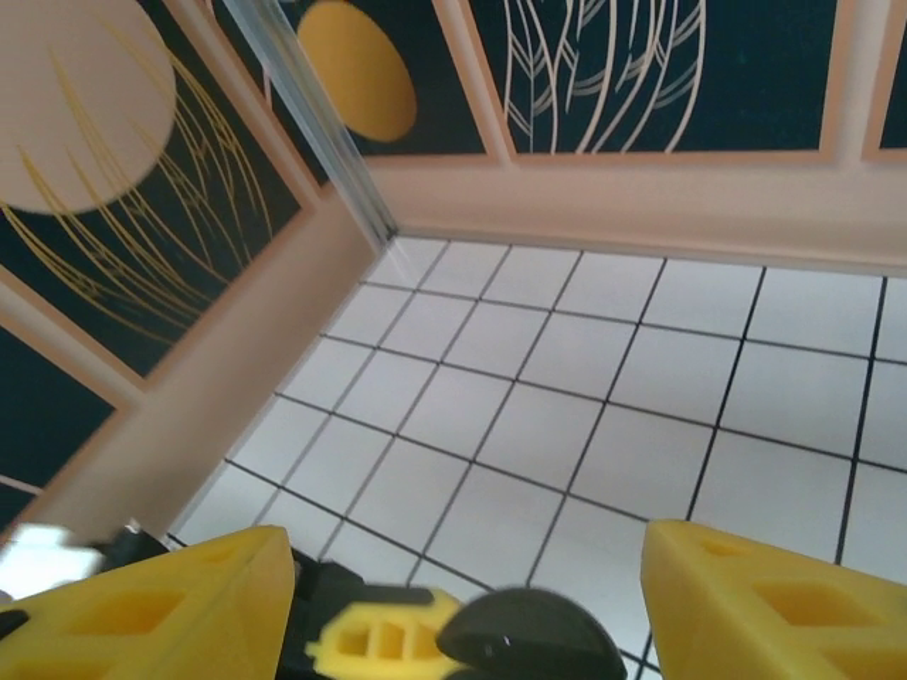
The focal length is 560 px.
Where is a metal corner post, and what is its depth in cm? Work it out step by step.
Location: (305, 106)
Opposite edges: (300, 129), (335, 108)
Span in the image = √((335 − 300)² + (129 − 108)²) = 41 px
Physical span ≈ 5.6 cm
Distance = focal length × physical span ÷ span in the image = 560 × 5.6 ÷ 41 = 76.5 cm
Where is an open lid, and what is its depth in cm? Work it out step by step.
Location: (532, 638)
Opposite edges: (440, 633), (607, 633)
Span in the image = 607 − 440 = 167 px
Physical span ≈ 4.3 cm
Distance = focal length × physical span ÷ span in the image = 560 × 4.3 ÷ 167 = 14.4 cm
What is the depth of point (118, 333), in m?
0.616
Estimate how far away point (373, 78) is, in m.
0.681
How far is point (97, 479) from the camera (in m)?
0.621
